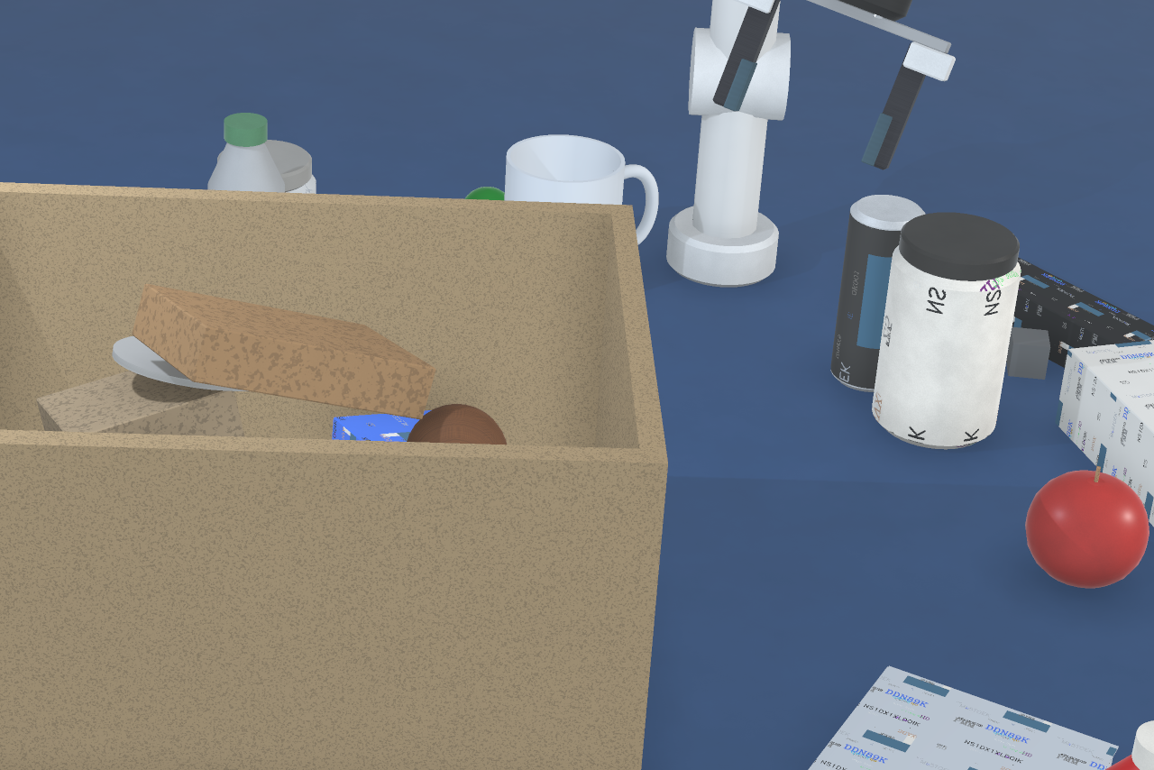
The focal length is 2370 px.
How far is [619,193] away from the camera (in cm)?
175.6

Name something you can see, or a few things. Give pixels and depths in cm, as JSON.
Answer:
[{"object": "box", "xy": [281, 352], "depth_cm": 124.0}, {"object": "jar", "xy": [947, 330], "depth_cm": 157.2}]

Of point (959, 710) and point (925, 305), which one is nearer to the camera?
point (959, 710)

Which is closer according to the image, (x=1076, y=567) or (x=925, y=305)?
(x=1076, y=567)

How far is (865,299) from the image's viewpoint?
1651mm

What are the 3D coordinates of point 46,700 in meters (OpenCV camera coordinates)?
(-0.271, 0.161, 1.209)

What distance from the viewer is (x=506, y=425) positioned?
4.827 feet

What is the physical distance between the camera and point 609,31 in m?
2.295

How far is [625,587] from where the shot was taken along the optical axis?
118.9 cm

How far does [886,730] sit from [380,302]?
396mm

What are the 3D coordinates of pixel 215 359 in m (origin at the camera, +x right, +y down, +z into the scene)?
(-0.187, -0.013, 1.222)

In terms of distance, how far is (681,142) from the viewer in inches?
81.33

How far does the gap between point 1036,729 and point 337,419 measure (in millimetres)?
449

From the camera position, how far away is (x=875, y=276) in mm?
1640

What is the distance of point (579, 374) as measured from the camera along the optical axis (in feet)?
4.776

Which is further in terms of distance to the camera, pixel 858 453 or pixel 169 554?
pixel 858 453

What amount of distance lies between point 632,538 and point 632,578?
2.4 cm

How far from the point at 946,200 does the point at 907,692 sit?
742 mm
